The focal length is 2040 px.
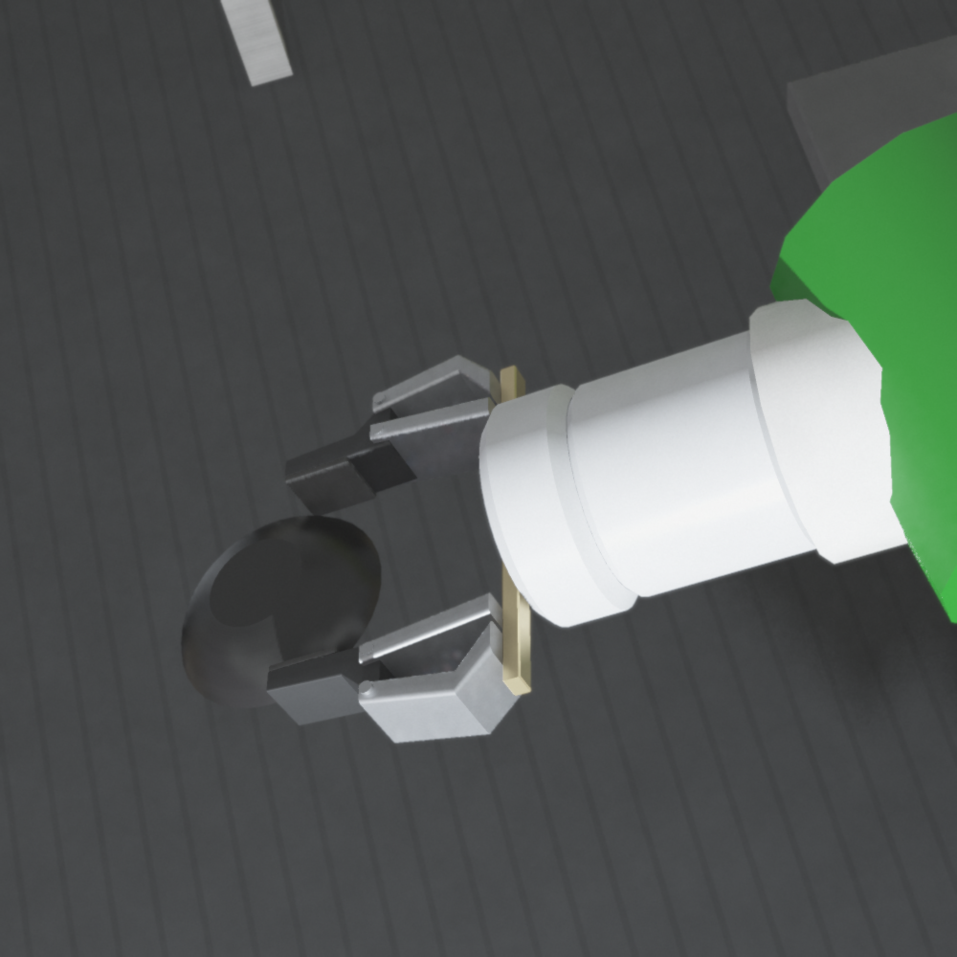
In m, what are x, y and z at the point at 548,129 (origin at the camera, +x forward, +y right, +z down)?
(2.038, 0.070, -0.349)

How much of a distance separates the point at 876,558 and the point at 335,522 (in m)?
1.128

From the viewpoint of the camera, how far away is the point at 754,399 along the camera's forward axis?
609 millimetres

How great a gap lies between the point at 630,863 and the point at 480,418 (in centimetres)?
104.1

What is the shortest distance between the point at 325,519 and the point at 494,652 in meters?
0.113

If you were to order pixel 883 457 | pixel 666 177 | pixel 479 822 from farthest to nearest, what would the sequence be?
pixel 666 177 > pixel 479 822 > pixel 883 457

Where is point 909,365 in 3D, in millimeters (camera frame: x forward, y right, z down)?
(581, 123, -32)

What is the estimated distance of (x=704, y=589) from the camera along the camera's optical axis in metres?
1.775

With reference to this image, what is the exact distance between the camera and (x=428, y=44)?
2.112 metres

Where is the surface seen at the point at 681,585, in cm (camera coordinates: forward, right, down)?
(64.7, 6.5, 3.4)

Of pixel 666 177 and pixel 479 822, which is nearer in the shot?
pixel 479 822

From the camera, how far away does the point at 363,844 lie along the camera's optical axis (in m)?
1.707

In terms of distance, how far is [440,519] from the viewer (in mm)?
1844

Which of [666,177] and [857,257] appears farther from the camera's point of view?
[666,177]

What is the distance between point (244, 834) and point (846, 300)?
1.219 m

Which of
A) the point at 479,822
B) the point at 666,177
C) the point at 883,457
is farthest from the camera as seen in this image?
the point at 666,177

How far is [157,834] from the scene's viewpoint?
1.737 meters

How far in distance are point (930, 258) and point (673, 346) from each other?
131.7cm

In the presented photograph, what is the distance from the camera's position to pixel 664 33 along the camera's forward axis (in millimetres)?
2076

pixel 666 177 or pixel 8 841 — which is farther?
pixel 666 177

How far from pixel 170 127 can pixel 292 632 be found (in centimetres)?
150.9

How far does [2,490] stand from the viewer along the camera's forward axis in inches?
75.73

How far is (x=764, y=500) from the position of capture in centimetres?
61.1
